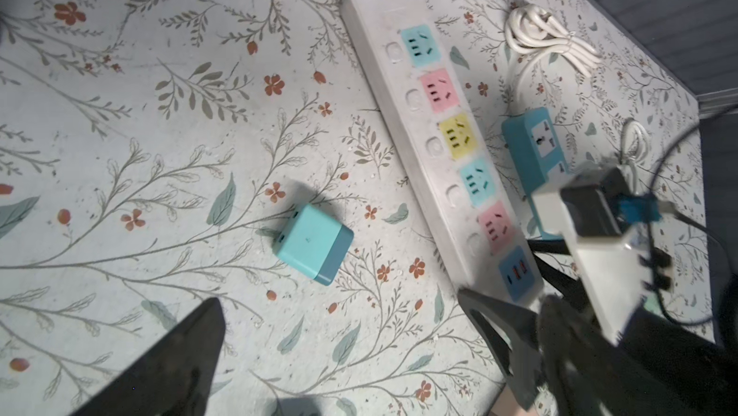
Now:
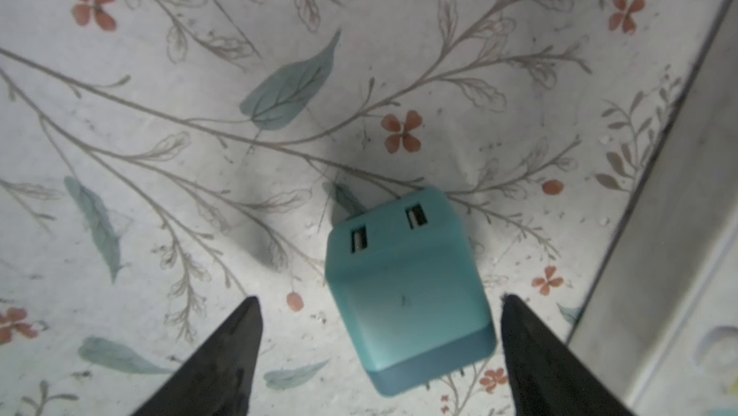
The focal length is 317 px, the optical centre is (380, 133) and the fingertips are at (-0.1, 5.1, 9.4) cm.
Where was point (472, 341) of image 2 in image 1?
[342, 236]
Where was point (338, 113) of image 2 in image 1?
[247, 200]
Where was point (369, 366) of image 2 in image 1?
[310, 275]
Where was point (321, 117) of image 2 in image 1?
[240, 206]
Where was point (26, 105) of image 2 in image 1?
[115, 278]
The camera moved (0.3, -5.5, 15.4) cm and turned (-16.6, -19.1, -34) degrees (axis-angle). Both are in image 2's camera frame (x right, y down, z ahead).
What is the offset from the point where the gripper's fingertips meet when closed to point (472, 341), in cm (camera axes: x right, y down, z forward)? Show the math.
Same point in image 1: (342, 236)
Lens distortion: small
With the camera's turn undone = (342, 236) rotated by (16.6, 19.1, 34) degrees = (420, 138)
Parallax in y = 138 - 341 = -203 px
Pixels from centre = 138 - 133 = 5 px
Depth = (focal length · move down - pixels from centre · move ahead) / parallax = (317 · (-5.5) - 5 · 15.4) / (-203) = (-1743.5 - 77) / (-203) = -1820.5 / (-203) = 9.0 cm
Right of the camera ≈ 2.6 cm
Down from the camera ≈ 5.5 cm
From the fingertips = (right, down, depth) - fingertips = (2.6, 5.5, 9.0) - (-0.1, 5.1, 9.4) = (2.7, 0.4, -0.4) cm
Is that point where the fingertips would close? maybe
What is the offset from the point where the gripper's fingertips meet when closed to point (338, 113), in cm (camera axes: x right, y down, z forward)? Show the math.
Same point in image 1: (247, 200)
Lens distortion: small, but non-square pixels can throw off triangulation
Estimated depth ≈ 9.6 cm
Right of the camera = (x - centre x) · depth / focal length = (338 - 380) · 9.6 / 317 = -1.3 cm
Down from the camera = (y - centre y) · depth / focal length = (113 - 133) · 9.6 / 317 = -0.6 cm
From the fingertips = (right, down, depth) - fingertips = (-1.3, -0.6, 9.6) - (-0.1, 5.1, 9.4) = (-1.2, -5.7, 0.2) cm
Is that point where the fingertips would close? no
